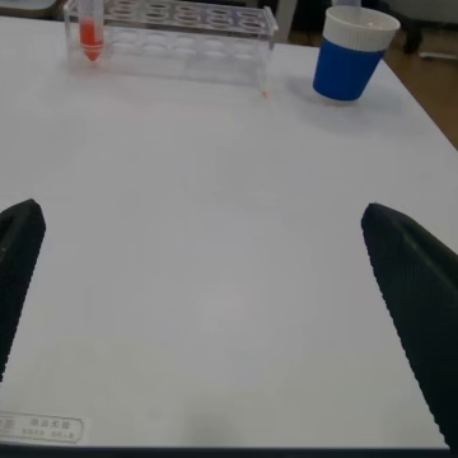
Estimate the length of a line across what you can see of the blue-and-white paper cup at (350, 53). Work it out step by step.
Actual size ≈ 6.6 cm
Edges: (320, 48), (380, 59)
Apparent size = sqrt((380 - 320)^2 + (59 - 48)^2) = 61 px
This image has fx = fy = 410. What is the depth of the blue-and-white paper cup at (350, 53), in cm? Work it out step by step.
Distance from the camera = focal length * actual size / apparent size = 410 * 6.6 / 61 = 44.4 cm
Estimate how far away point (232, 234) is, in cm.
32.5
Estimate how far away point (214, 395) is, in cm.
23.2
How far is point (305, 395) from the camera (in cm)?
23.6
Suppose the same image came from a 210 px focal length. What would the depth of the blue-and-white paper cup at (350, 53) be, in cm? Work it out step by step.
Distance from the camera = focal length * actual size / apparent size = 210 * 6.6 / 61 = 22.7 cm
